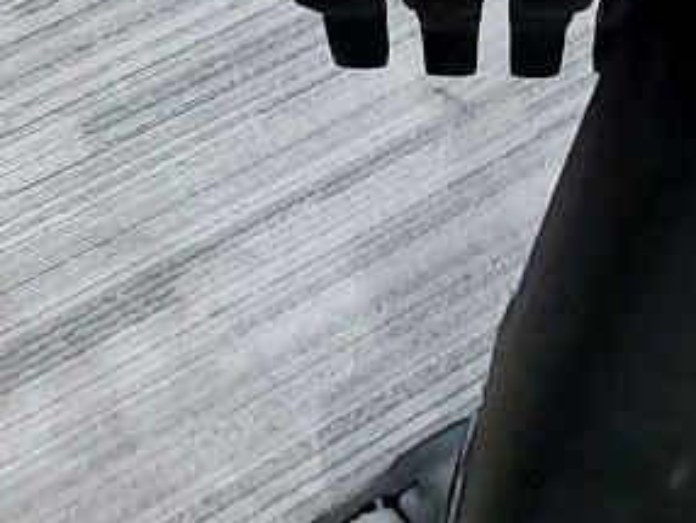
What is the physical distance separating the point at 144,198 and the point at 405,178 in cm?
21.1

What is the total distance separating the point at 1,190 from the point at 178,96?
15.5 cm

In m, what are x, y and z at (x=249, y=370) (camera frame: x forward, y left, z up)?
(0.635, 0.074, -0.087)

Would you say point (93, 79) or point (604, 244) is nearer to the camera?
point (604, 244)

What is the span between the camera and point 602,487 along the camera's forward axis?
63mm

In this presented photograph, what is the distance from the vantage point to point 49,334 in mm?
654

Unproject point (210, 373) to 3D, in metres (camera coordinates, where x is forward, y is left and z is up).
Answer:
(0.639, 0.104, -0.088)

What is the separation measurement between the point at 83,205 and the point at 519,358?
62.9 centimetres

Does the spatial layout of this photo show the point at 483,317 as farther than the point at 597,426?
Yes

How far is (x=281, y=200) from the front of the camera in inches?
25.02

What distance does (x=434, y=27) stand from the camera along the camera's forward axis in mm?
135

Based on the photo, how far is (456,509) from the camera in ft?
0.281

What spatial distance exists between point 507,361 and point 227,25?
2.038 feet

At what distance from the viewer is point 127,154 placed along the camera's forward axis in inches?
25.57

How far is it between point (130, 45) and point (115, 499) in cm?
36.3

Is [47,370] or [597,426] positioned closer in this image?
[597,426]

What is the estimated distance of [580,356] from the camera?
59mm

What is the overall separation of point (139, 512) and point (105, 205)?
0.794 ft

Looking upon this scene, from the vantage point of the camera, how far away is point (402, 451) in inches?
24.39

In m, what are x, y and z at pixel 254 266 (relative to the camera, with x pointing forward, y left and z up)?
(0.637, 0.073, -0.004)

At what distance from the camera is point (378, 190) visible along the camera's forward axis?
626 millimetres
